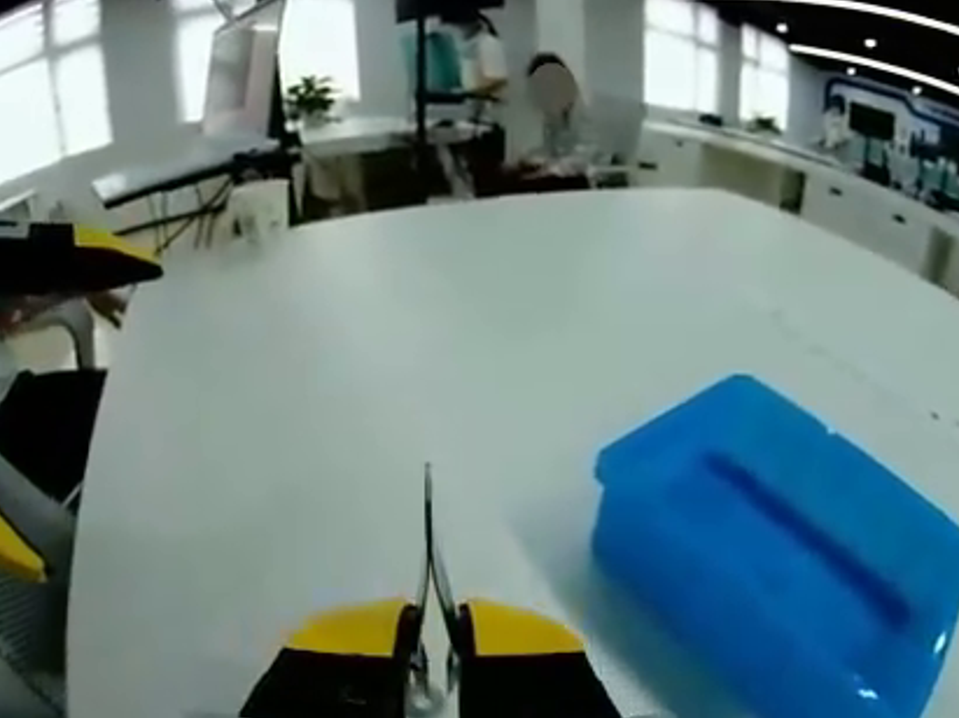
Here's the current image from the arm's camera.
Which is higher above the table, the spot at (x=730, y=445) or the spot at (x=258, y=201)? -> The spot at (x=258, y=201).
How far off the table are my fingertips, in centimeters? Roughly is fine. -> 6 centimetres.
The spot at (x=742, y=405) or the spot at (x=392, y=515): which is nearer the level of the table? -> The spot at (x=392, y=515).
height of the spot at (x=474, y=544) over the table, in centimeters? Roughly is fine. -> 0 centimetres.
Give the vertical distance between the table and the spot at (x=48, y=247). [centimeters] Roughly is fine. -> 14 centimetres.
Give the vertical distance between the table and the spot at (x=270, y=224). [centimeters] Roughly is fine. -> 4 centimetres.
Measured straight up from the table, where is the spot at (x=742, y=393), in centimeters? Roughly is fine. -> 5 centimetres.
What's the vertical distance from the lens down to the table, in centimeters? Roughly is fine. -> 18 centimetres.
